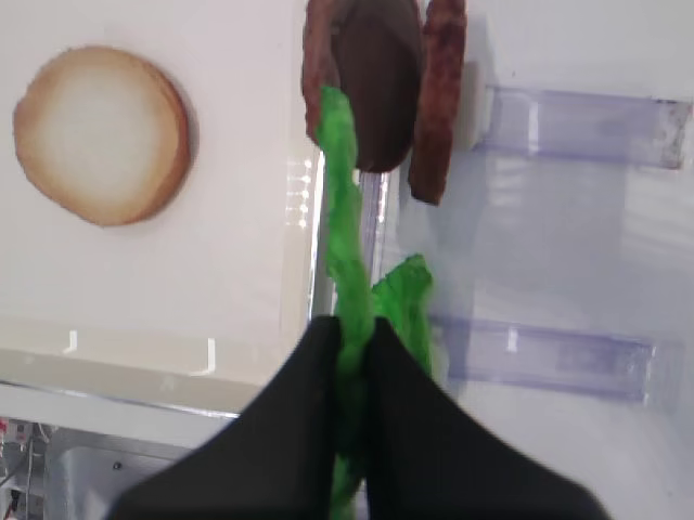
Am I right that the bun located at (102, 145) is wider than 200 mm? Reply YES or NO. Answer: NO
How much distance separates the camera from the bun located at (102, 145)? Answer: ~0.291 m
